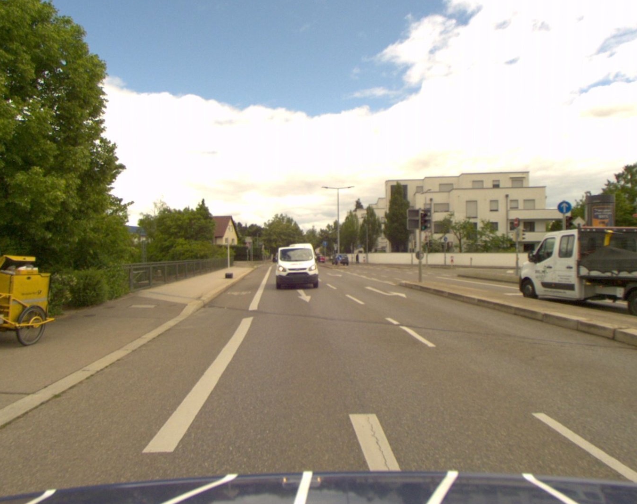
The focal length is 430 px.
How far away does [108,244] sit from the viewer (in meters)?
13.5

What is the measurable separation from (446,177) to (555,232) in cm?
1561

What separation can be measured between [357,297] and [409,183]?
49751 mm

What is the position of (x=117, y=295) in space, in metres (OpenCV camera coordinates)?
(-6.62, 1.42, 13.86)

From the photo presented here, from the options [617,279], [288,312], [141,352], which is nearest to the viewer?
[141,352]

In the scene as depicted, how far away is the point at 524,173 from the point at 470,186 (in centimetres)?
708

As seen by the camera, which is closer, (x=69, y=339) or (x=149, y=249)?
(x=69, y=339)

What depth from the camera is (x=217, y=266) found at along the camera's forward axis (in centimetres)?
3814

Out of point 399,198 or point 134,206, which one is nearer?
point 134,206

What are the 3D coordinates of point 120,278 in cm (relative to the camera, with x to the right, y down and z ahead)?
(-676, 91, 1439)

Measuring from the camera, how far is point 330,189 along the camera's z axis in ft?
146

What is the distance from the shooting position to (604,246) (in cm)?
1085

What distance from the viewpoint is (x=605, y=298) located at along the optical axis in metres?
10.7

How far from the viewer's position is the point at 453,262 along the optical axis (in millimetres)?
44860

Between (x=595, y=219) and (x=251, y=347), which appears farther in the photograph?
(x=595, y=219)

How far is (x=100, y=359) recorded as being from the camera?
703 cm

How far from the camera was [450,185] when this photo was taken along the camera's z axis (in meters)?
61.1

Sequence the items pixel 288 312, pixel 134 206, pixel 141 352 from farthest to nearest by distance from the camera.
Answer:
pixel 134 206
pixel 288 312
pixel 141 352

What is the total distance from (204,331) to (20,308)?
3.76 meters

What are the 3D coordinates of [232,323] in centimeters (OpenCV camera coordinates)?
(-221, 182, 1083)

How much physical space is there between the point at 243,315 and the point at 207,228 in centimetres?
5136

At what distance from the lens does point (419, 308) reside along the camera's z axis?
12.9m

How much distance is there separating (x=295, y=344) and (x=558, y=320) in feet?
18.2
